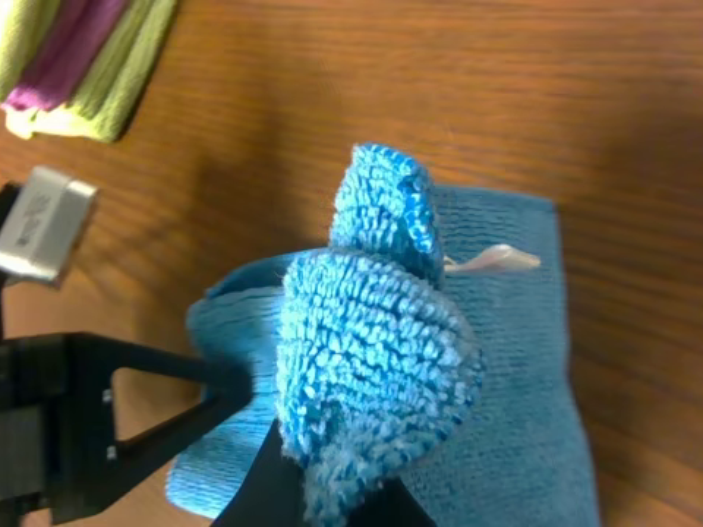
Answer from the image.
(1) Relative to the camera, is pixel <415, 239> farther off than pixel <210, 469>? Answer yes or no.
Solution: no
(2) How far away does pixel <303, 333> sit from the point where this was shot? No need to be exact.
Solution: 0.08 metres
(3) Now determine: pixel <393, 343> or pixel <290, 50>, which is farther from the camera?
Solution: pixel <290, 50>
